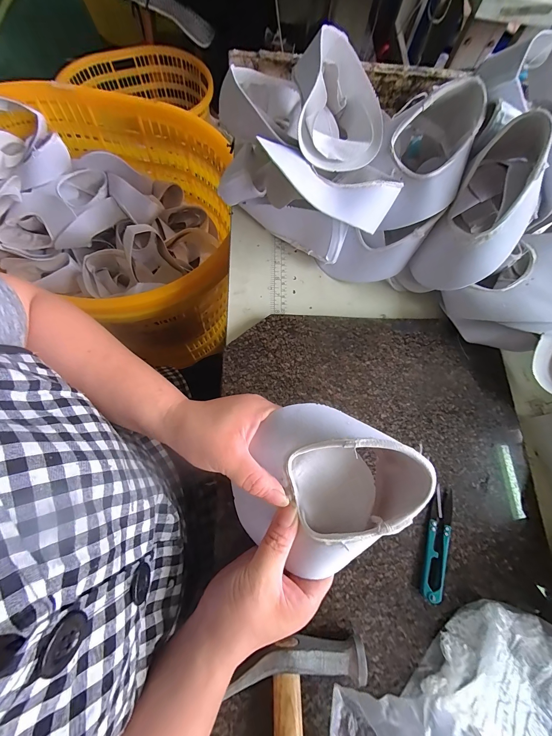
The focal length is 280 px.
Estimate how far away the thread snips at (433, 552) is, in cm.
28.1
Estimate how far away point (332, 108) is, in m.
0.291
